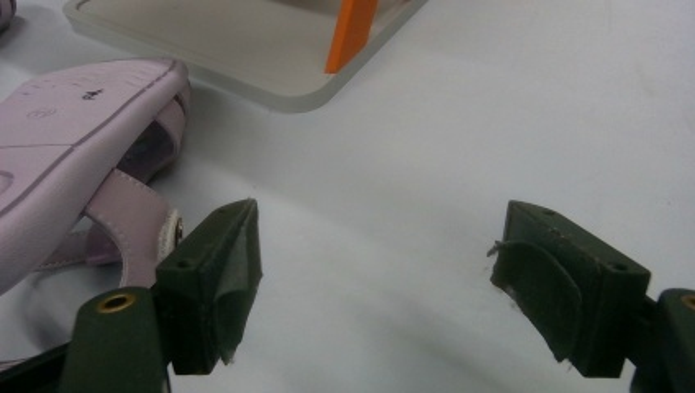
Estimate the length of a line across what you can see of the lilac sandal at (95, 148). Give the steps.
Real size ≈ 8.6 cm
Endpoints: (95, 64), (95, 262)
Size in pixels = 262 - 64 = 198 px
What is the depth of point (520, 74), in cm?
22.6
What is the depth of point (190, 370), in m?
0.07
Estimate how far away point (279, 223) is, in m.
0.16
